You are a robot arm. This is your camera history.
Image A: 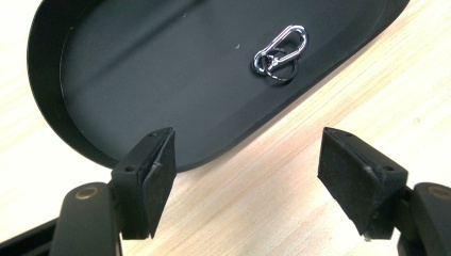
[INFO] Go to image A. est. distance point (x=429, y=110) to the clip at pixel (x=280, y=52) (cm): 13.7
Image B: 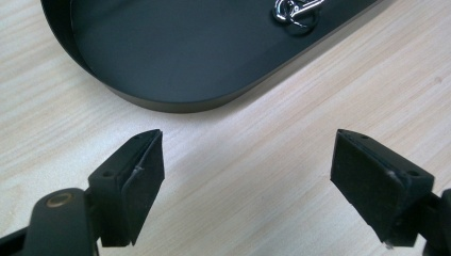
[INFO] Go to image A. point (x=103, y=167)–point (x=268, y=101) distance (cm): 13.2
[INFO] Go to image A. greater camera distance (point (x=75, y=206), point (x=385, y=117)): point (x=385, y=117)
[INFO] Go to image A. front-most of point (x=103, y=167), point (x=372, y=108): point (x=103, y=167)
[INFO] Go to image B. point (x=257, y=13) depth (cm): 17.4
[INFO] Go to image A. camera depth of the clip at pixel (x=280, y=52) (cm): 18.5
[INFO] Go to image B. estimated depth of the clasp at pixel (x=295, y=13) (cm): 17.4
